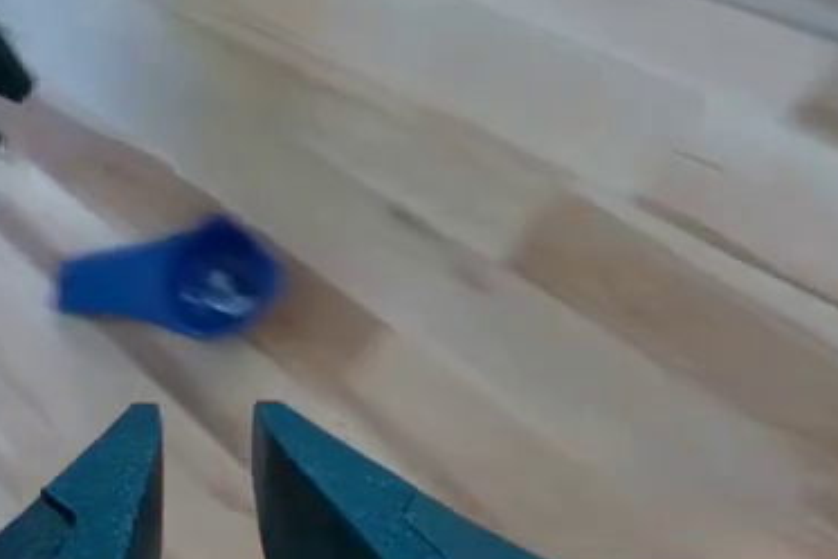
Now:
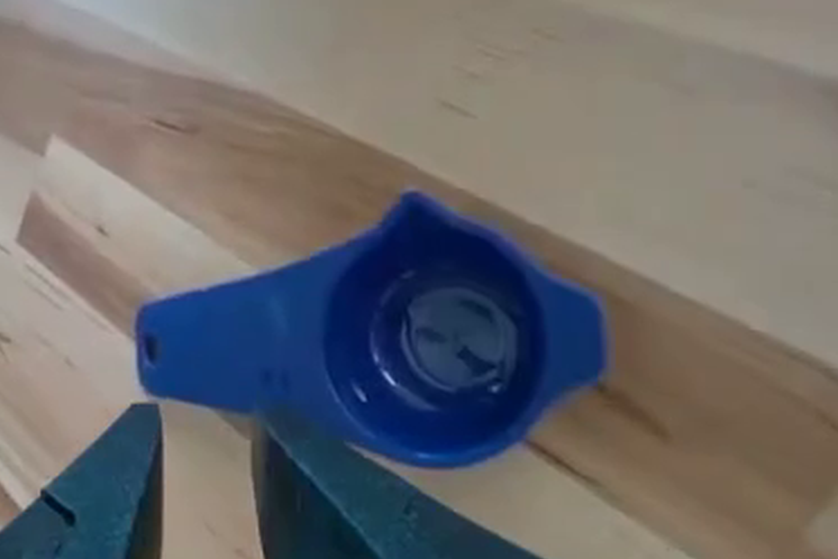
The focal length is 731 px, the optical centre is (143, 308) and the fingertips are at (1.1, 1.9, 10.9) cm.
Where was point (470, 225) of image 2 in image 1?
[245, 232]
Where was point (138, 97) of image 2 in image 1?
[82, 144]
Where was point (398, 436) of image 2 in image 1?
[188, 324]
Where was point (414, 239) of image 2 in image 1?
[214, 234]
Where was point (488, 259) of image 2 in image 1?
[245, 249]
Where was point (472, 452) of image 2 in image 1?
[214, 331]
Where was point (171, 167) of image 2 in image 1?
[95, 187]
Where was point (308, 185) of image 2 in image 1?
[167, 204]
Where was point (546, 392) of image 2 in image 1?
[257, 311]
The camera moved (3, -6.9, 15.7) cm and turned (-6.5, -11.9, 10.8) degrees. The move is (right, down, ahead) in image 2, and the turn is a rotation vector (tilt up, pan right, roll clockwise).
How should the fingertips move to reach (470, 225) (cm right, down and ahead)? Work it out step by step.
Same point in image 1: (245, 232)
Lens distortion: small
With the camera's turn undone = (245, 232) rotated by (6.5, 11.9, -10.8) degrees = (384, 107)
Disparity in y = 107 - 225 = -118 px
Pixels from centre = 107 - 308 = -201 px
Depth = (focal length · move down - pixels from centre · move ahead) / disparity = (731 · (-6.9) - (-201) · 15.7) / (-118) = (-5043.9 - (-3155.7)) / (-118) = -1888.2 / (-118) = 16.0 cm
Right of the camera = (x - centre x) · depth / focal length = (470 - 143) · 16.0 / 731 = 7.2 cm
Down from the camera = (y - centre y) · depth / focal length = (225 - 308) · 16.0 / 731 = -1.8 cm
Offset = (right, down, depth) - fingertips = (7.2, -1.8, 16.0) - (1.1, 1.9, 10.9) = (6.1, -3.7, 5.1) cm
Would the fingertips close on that exact spot? no
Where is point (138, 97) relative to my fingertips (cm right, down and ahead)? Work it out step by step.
Same point in image 1: (82, 144)
Lens distortion: small
With the camera's turn undone = (82, 144) rotated by (6.5, 11.9, -10.8) degrees = (195, 55)
Disparity in x = 195 - 138 = 57 px
Pixels from centre = 195 - 143 = 52 px
Depth = (focal length · move right - pixels from centre · move ahead) / disparity = (731 · 3 - 52 · 15.7) / 57 = (2193 - 816.4) / 57 = 1376.6 / 57 = 24.2 cm
Right of the camera = (x - centre x) · depth / focal length = (138 - 143) · 24.2 / 731 = -0.2 cm
Down from the camera = (y - centre y) · depth / focal length = (97 - 308) · 24.2 / 731 = -7.0 cm
Offset = (right, down, depth) - fingertips = (-0.2, -7.0, 24.2) - (1.1, 1.9, 10.9) = (-1.3, -8.9, 13.3) cm
Would the fingertips close on that exact spot? no
